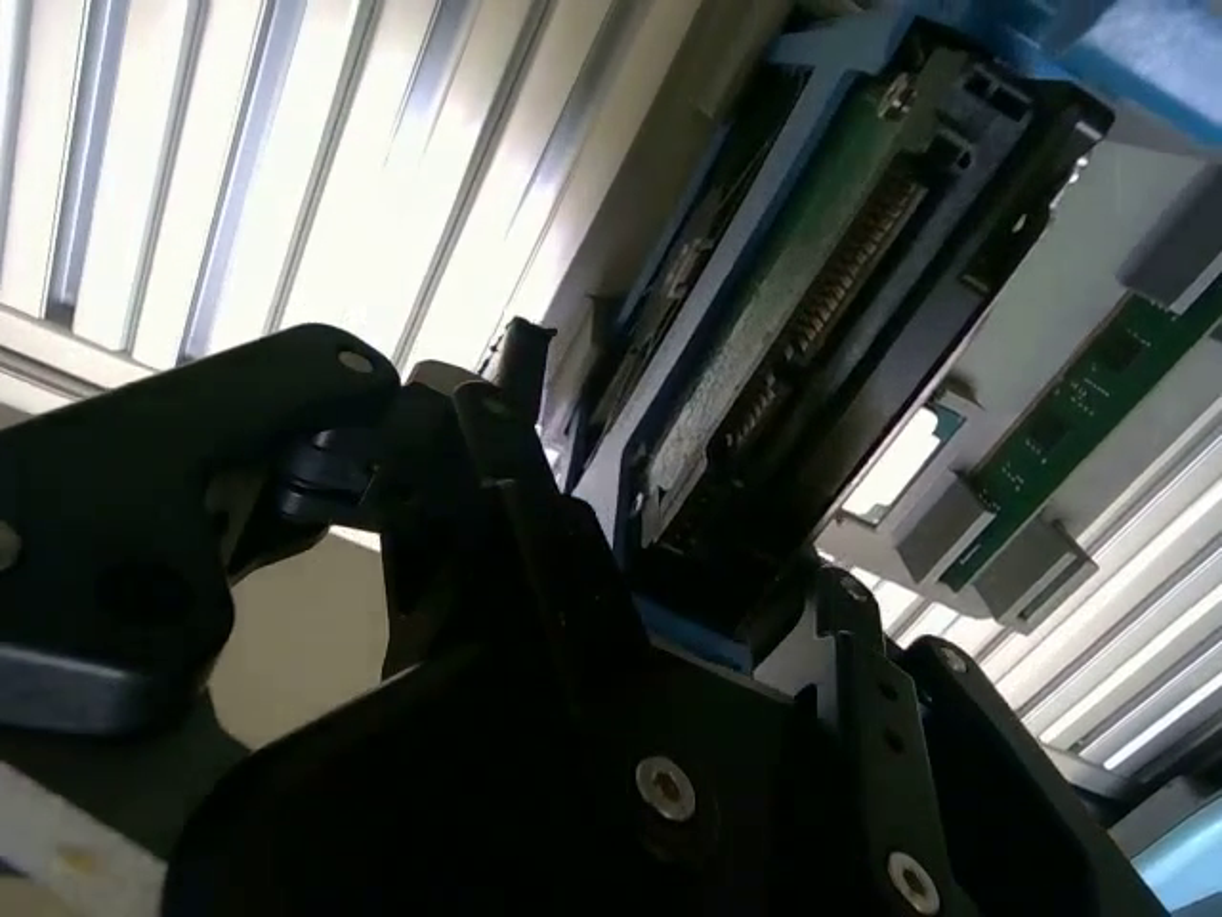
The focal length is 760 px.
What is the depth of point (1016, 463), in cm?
23.9
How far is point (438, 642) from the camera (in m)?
0.09
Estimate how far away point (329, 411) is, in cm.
9.4
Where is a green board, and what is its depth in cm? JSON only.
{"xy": [1142, 339], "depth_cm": 21.3}
